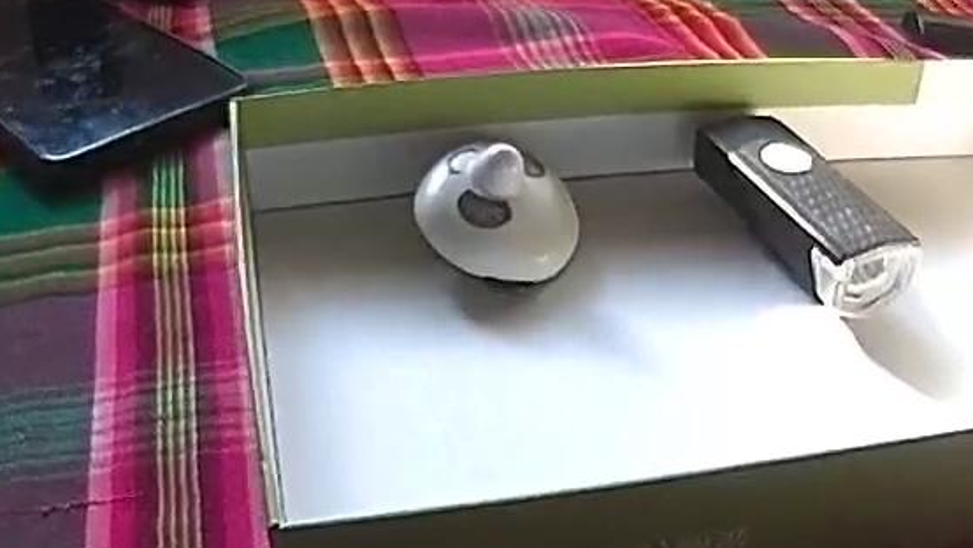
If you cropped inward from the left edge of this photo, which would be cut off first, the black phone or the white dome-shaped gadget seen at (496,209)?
the black phone
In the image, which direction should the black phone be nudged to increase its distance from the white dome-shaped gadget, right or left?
left
